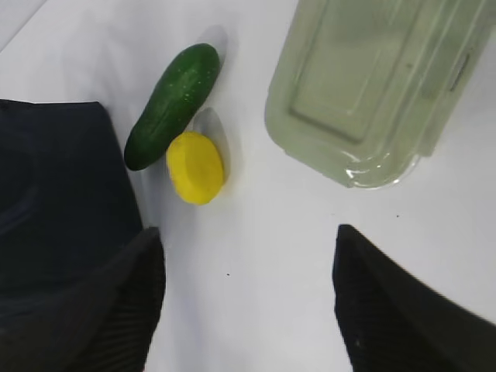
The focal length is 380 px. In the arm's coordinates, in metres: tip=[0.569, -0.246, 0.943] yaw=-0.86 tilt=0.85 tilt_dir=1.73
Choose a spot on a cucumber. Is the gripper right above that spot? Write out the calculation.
Cucumber: at (172, 105)
Spot straight below the gripper: (418, 208)
Offset right in the picture: about -0.202 m
Offset up in the picture: about 0.081 m
Picture right, in the arm's axes = (cos(yaw), sin(yaw)) = (cos(-0.86), sin(-0.86)) = (0.652, -0.758)
Picture up, in the arm's axes = (-sin(yaw), cos(yaw)) = (0.758, 0.652)
Move = offset right * picture right + offset up * picture up = -0.202 * (0.652, -0.758) + 0.081 * (0.758, 0.652) = (-0.070, 0.206) m
Goal = tip + move = (0.569, -0.246) + (-0.070, 0.206) = (0.499, -0.040) m
Length of the move = sqrt((-0.070)^2 + 0.206^2) = 0.218 m
Lined up (within 0.02 m)? 0.218 >= 0.02, so no
